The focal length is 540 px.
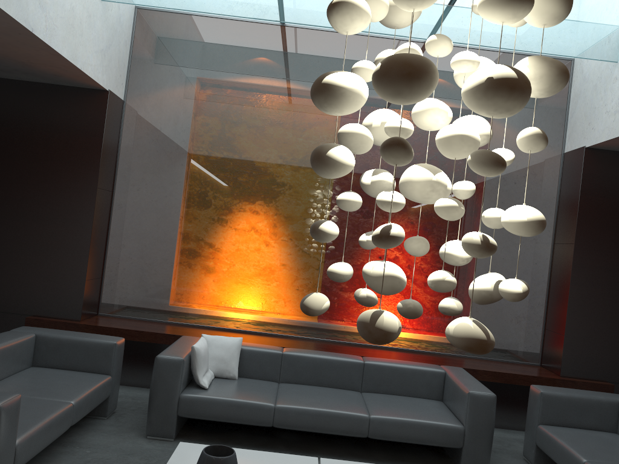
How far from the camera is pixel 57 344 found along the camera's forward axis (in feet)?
14.8

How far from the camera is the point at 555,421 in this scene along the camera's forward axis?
453 centimetres

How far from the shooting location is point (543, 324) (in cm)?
602

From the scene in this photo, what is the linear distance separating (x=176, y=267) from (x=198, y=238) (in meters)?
0.40

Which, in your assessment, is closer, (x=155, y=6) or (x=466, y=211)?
(x=155, y=6)

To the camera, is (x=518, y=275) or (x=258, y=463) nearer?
(x=258, y=463)

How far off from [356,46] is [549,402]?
413 centimetres

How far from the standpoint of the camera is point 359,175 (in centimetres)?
603

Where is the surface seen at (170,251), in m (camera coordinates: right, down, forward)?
(-1.56, 0.22, 6.00)

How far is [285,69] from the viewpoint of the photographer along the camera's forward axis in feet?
19.8

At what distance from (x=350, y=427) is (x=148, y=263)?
3013 millimetres

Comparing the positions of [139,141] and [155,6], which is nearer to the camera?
[155,6]

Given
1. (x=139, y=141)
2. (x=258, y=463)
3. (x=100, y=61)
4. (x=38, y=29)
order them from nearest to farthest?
(x=258, y=463) → (x=38, y=29) → (x=100, y=61) → (x=139, y=141)

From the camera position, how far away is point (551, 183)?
6053 millimetres

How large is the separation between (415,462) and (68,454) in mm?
2655

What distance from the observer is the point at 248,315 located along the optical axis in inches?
236

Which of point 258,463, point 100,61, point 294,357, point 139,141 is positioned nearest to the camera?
point 258,463

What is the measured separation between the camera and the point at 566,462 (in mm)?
3986

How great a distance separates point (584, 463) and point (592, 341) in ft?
6.79

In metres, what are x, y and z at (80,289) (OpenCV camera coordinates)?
(-2.35, 0.59, 5.50)

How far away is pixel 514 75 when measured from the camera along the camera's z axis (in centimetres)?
120

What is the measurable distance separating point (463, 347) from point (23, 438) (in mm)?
2876

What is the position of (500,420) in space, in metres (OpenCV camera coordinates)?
(1.97, 1.95, 5.53)
